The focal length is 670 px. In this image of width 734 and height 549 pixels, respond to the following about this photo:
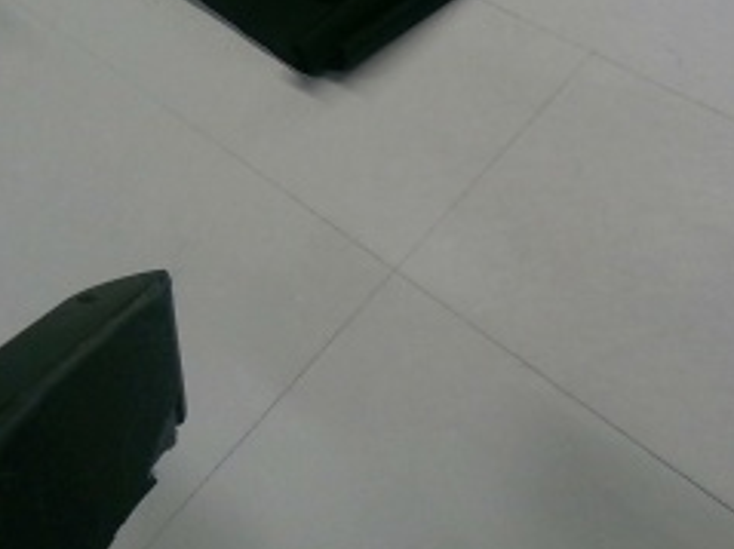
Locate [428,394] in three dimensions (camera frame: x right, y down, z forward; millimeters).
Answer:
(15, 28, 157)

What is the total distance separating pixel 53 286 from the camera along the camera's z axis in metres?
0.191

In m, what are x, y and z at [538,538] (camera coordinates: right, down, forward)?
(0.036, 0.055, 0.138)

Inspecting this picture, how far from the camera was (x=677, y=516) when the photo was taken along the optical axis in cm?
13.4

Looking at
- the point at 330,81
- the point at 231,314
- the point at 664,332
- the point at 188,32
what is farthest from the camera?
the point at 188,32

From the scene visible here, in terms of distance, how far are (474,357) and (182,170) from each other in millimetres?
104

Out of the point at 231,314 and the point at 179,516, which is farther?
the point at 231,314

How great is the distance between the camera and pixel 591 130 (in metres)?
0.181

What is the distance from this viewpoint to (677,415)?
143mm

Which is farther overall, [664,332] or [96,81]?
[96,81]

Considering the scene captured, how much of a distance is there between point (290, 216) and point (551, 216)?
7.1 centimetres

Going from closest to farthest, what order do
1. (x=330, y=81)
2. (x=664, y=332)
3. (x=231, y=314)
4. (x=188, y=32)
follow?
1. (x=664, y=332)
2. (x=231, y=314)
3. (x=330, y=81)
4. (x=188, y=32)

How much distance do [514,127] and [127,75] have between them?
0.128 m

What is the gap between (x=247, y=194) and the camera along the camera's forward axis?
0.193 metres

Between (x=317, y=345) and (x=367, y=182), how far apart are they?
0.049 m

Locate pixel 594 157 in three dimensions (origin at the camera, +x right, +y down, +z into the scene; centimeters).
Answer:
(6.3, -3.2, 17.7)

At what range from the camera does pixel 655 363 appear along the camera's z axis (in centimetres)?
14.9

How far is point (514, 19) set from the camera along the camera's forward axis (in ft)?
0.671

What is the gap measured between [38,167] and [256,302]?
0.294ft

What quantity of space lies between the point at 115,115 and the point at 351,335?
4.40 inches

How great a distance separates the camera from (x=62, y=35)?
0.240 m

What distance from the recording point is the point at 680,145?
174mm
